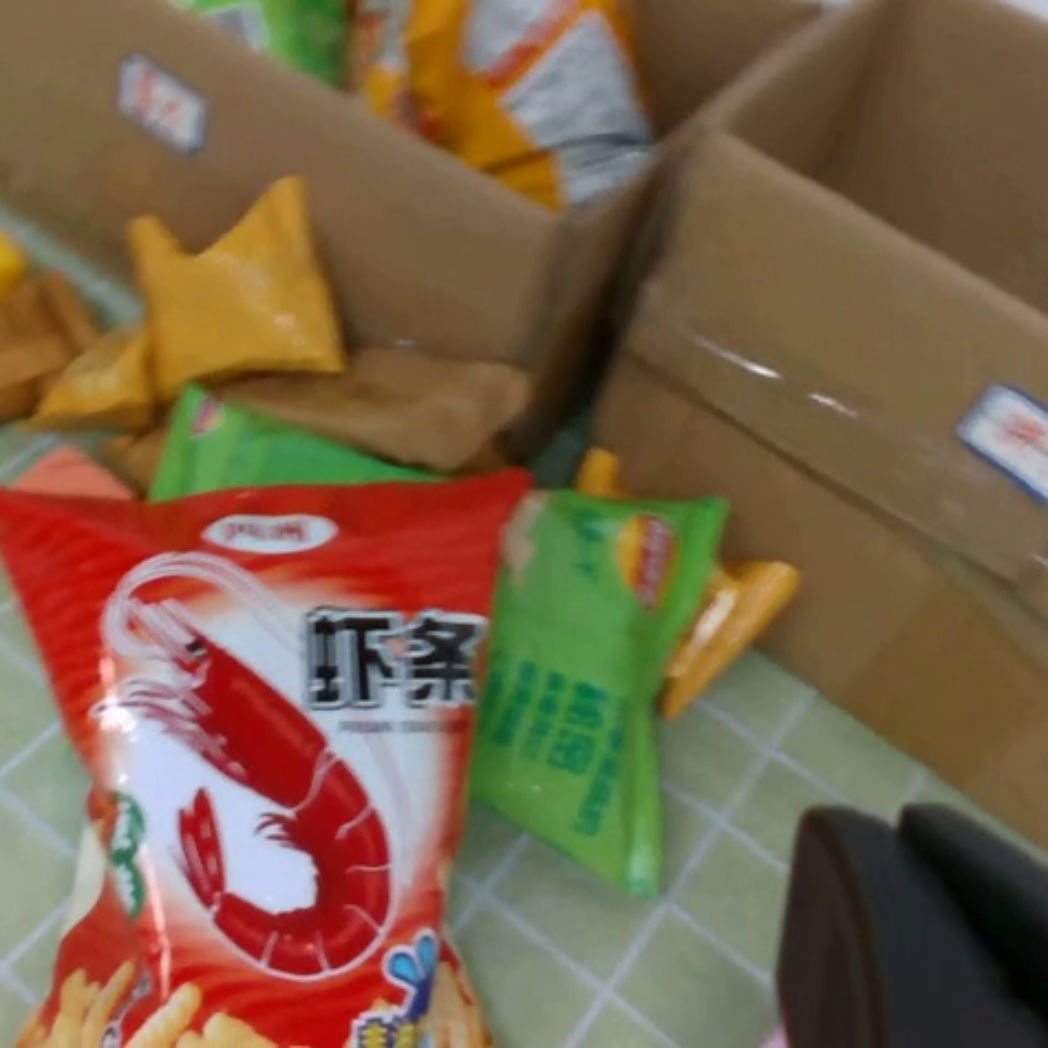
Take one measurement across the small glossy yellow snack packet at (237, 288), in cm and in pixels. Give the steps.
True span: about 6.5 cm
Edges: (149, 305), (321, 273)
Span in the image = sqrt((321 - 149)^2 + (305 - 273)^2) = 175 px
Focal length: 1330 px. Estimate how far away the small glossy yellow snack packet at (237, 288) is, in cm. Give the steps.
Distance from the camera = focal length * true span / span in the image = 1330 * 6.5 / 175 = 49.4 cm
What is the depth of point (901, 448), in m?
0.421
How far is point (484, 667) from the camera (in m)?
0.389
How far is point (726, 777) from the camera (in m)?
0.491
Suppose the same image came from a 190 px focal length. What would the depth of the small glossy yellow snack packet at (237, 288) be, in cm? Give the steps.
Distance from the camera = focal length * true span / span in the image = 190 * 6.5 / 175 = 7.1 cm
